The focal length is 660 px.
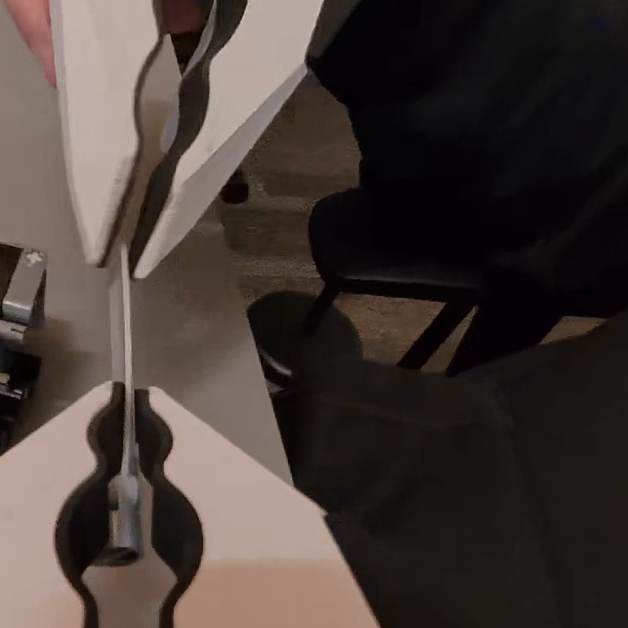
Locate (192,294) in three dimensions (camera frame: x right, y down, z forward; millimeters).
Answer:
(-53, -6, 285)

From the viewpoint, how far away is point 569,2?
31.9cm

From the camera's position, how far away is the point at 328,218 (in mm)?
421

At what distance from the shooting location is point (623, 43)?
0.34 m

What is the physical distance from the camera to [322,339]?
1.34 m

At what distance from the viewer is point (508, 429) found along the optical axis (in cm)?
27.0

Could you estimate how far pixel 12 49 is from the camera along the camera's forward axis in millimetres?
356

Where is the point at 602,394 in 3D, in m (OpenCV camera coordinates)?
(0.097, 0.034, 0.268)

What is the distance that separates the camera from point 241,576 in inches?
3.21

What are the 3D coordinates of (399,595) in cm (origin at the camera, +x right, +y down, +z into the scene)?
(1.1, 3.6, 8.4)

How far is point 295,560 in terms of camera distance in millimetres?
86

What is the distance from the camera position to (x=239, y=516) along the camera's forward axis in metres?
0.09
